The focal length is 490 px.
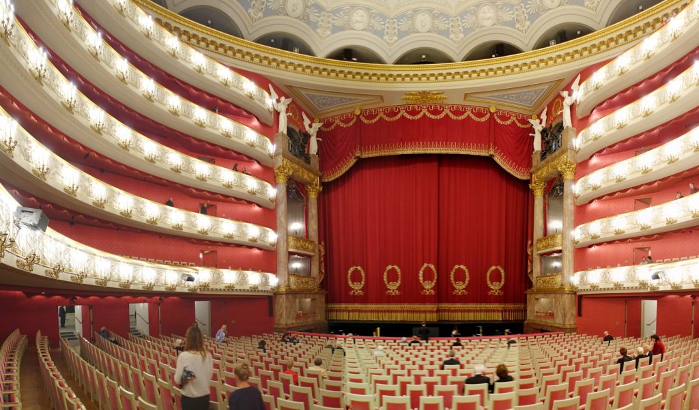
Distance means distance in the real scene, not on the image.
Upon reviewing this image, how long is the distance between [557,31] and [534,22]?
1.29m

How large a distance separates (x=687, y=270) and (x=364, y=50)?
16.4m

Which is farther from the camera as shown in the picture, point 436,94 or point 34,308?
point 436,94

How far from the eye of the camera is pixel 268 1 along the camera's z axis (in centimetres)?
2111

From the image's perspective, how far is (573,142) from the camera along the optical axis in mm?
19797

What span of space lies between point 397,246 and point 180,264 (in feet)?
34.1

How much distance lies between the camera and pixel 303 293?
70.3 feet

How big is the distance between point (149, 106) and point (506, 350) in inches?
516

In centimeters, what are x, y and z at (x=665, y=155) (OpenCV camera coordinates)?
(1000, -157, 1538)

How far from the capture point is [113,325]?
17.4 metres

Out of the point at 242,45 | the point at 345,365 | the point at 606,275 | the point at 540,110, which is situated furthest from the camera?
the point at 540,110

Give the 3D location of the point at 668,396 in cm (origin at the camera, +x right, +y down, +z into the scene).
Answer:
(326, 195, 498)

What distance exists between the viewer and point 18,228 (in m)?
7.02

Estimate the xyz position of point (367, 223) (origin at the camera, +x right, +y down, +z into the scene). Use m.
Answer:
(0.91, 0.93, 24.45)

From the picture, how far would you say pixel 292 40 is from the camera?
76.0 ft

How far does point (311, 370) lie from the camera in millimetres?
7199

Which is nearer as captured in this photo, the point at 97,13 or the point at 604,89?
the point at 97,13

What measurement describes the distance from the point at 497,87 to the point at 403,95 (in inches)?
172

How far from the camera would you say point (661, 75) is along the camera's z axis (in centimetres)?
1672

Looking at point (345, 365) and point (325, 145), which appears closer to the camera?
point (345, 365)

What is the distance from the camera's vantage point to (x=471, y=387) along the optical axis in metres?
5.83

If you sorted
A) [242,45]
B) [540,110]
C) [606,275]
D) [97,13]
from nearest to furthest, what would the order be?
[97,13], [606,275], [242,45], [540,110]

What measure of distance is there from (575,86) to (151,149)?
54.6 ft
